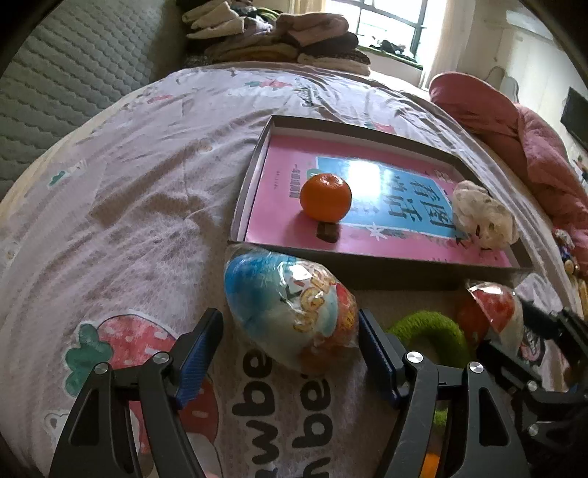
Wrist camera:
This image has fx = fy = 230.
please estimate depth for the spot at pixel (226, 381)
Estimated at 10.3 centimeters.

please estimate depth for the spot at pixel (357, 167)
Estimated at 24.1 centimeters.

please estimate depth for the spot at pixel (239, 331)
Estimated at 12.2 centimeters.

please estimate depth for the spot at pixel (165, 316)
Estimated at 11.9 centimeters.

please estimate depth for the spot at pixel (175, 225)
Estimated at 16.6 centimeters.

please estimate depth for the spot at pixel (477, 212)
Estimated at 15.5 centimeters.

